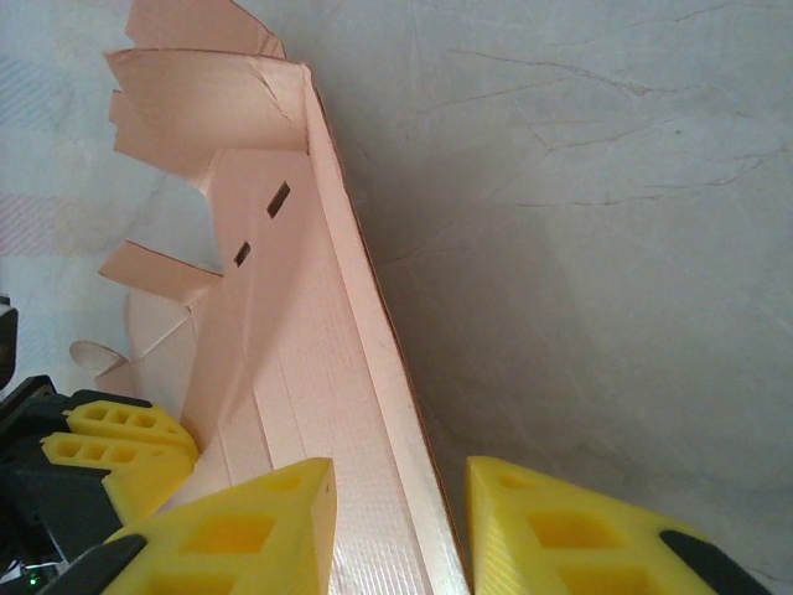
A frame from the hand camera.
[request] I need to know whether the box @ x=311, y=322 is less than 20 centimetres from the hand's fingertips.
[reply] Yes.
